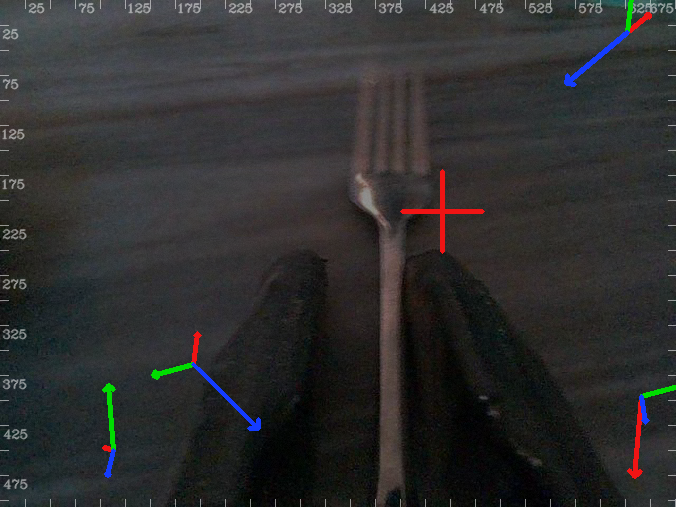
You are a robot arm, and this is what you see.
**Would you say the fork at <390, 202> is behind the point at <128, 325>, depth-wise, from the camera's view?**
Yes.

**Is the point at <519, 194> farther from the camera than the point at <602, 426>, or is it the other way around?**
The point at <519, 194>.

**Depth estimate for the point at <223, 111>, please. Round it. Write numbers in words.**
Sixteen centimetres.

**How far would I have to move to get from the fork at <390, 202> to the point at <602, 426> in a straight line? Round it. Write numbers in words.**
Seven centimetres.

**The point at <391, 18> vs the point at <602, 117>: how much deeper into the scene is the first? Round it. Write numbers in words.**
Five centimetres.

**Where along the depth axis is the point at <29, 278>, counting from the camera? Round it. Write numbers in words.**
Eleven centimetres.

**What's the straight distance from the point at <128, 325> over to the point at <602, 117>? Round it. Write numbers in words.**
Sixteen centimetres.

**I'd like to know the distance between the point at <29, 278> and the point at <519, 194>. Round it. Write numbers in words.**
Fourteen centimetres.

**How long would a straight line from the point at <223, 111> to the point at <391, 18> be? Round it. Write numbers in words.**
Nine centimetres.

